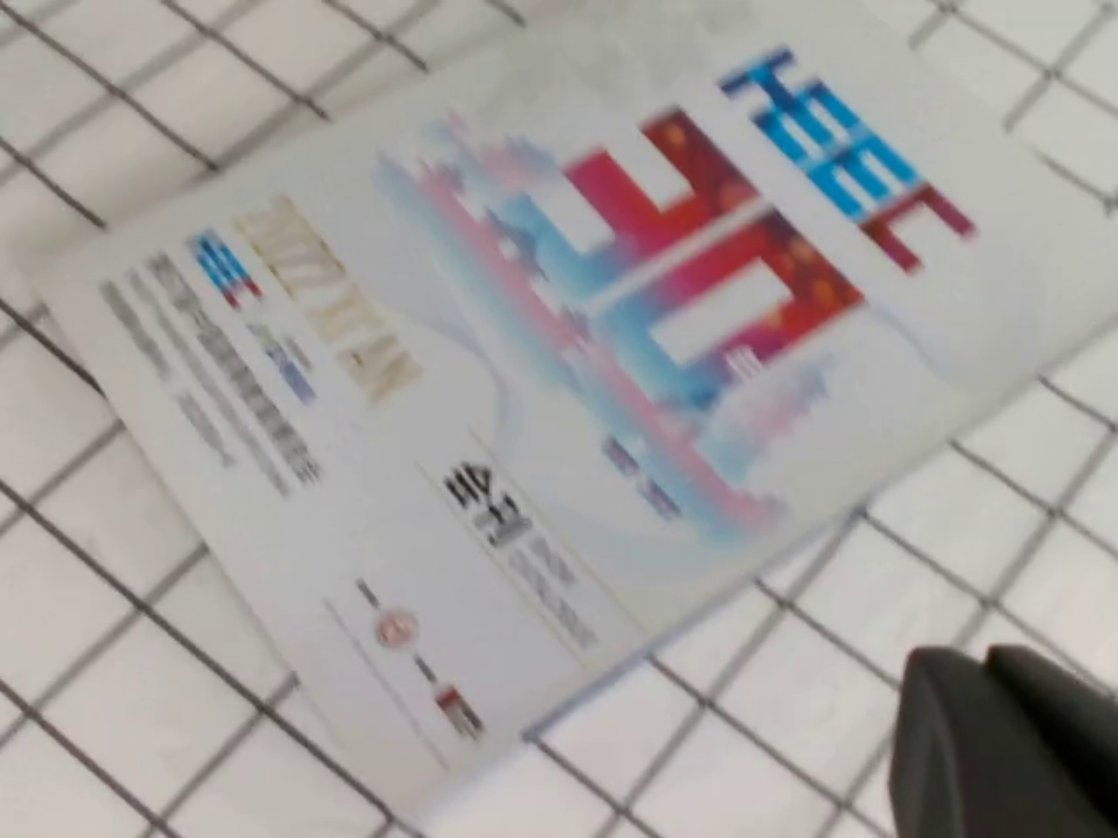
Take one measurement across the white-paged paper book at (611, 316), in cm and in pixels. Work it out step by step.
Actual size ≈ 20.2 cm
Edge pixels: (449, 72), (771, 556)
Apparent size = √((771 − 449)² + (556 − 72)²) = 581 px
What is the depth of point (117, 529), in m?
0.31
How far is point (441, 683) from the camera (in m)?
0.29
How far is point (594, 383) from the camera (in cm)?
33.5
